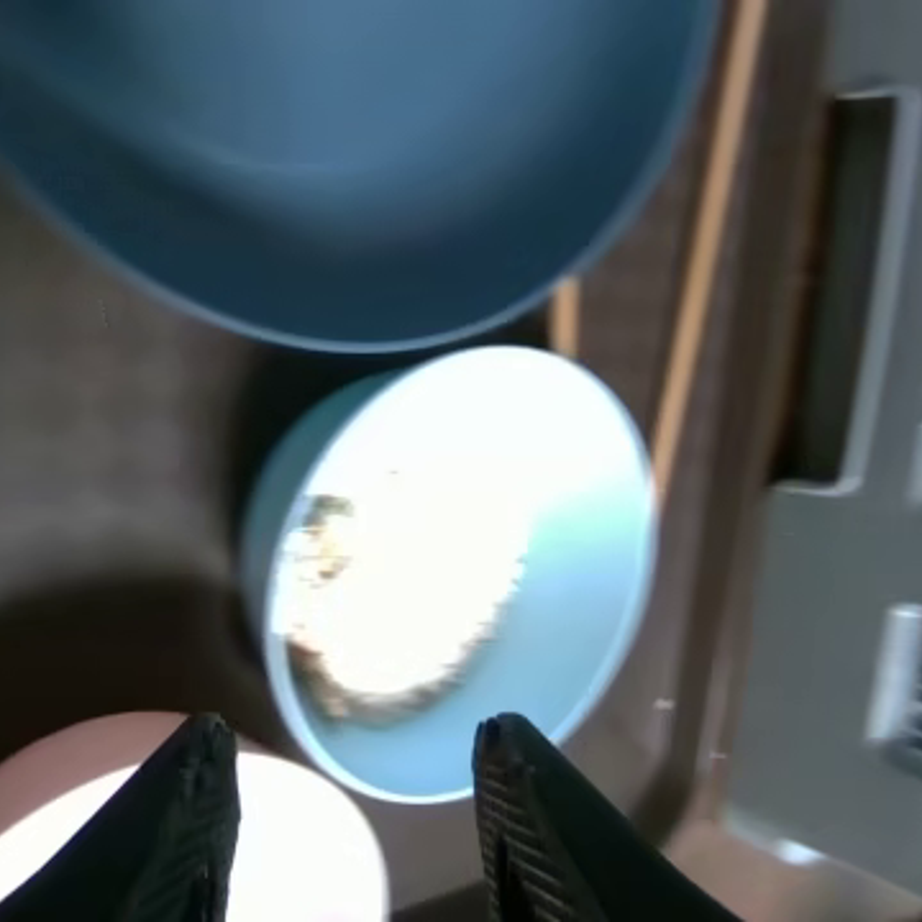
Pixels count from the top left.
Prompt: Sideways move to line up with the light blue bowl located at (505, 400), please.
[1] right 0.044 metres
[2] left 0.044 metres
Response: [1] right 0.044 metres

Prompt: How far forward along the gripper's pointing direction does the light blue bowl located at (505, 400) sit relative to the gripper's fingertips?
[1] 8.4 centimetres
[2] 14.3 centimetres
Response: [2] 14.3 centimetres

